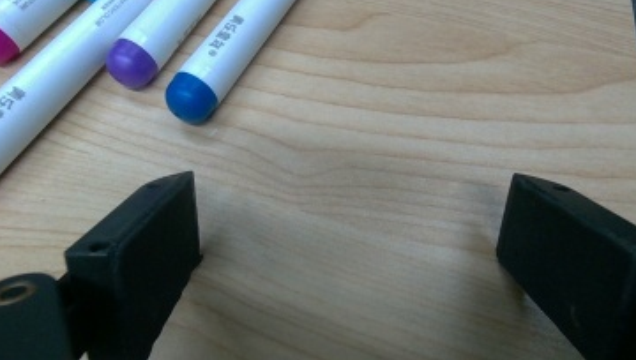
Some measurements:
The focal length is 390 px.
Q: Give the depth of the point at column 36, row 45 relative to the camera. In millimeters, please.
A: The camera is 135 millimeters from the point at column 36, row 45.
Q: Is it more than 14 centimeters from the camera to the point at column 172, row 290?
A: no
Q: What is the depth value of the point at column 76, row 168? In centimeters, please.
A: About 11.2 centimeters.
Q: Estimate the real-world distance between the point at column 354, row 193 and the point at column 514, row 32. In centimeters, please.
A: Somewhere around 8.9 centimeters.
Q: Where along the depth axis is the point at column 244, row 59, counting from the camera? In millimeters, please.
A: Its depth is about 122 millimeters.
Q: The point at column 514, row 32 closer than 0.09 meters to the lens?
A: no
